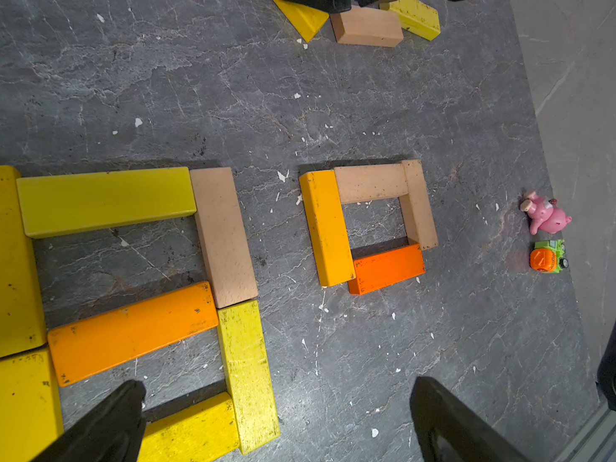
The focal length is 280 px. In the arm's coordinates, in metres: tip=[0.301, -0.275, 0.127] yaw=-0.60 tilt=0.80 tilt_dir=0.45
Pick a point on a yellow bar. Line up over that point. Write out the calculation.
Yellow bar: pixel (242, 347)
Where the gripper would land: (205, 351)
Offset right in the image ≈ 0.021 m
Offset up in the image ≈ 0.002 m
Image right, in the arm's axes = (cos(yaw), sin(yaw)) = (cos(-0.60), sin(-0.60)) = (0.825, -0.565)
Image up, in the arm's axes = (-sin(yaw), cos(yaw)) = (0.565, 0.825)
Move = offset right · image right + offset up · image up = 0.021 · (0.825, -0.565) + 0.002 · (0.565, 0.825) = (0.018, -0.010) m
Goal = tip + move = (0.301, -0.275) + (0.018, -0.010) = (0.319, -0.285) m
Distance to move = √(0.018² + (-0.010)²) = 0.021 m
Lined up before the move (within 0.02 m)? 0.021 ≥ 0.02, so no
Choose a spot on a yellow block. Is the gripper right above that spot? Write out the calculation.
Yellow block: pixel (85, 202)
Where the gripper would land: (205, 351)
Offset right in the image ≈ -0.076 m
Offset up in the image ≈ 0.084 m
Image right, in the arm's axes = (cos(yaw), sin(yaw)) = (cos(-0.60), sin(-0.60)) = (0.825, -0.565)
Image up, in the arm's axes = (-sin(yaw), cos(yaw)) = (0.565, 0.825)
Move = offset right · image right + offset up · image up = -0.076 · (0.825, -0.565) + 0.084 · (0.565, 0.825) = (-0.015, 0.112) m
Goal = tip + move = (0.301, -0.275) + (-0.015, 0.112) = (0.286, -0.163) m
Distance to move = √((-0.015)² + 0.112²) = 0.113 m
Lined up (within 0.02 m)? 0.113 ≥ 0.02, so no
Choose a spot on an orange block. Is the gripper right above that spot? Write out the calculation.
Orange block: pixel (105, 340)
Where the gripper would land: (205, 351)
Offset right in the image ≈ -0.059 m
Offset up in the image ≈ 0.012 m
Image right, in the arm's axes = (cos(yaw), sin(yaw)) = (cos(-0.60), sin(-0.60)) = (0.825, -0.565)
Image up, in the arm's axes = (-sin(yaw), cos(yaw)) = (0.565, 0.825)
Move = offset right · image right + offset up · image up = -0.059 · (0.825, -0.565) + 0.012 · (0.565, 0.825) = (-0.042, 0.043) m
Goal = tip + move = (0.301, -0.275) + (-0.042, 0.043) = (0.259, -0.232) m
Distance to move = √((-0.042)² + 0.043²) = 0.060 m
Lined up (within 0.02 m)? 0.060 ≥ 0.02, so no
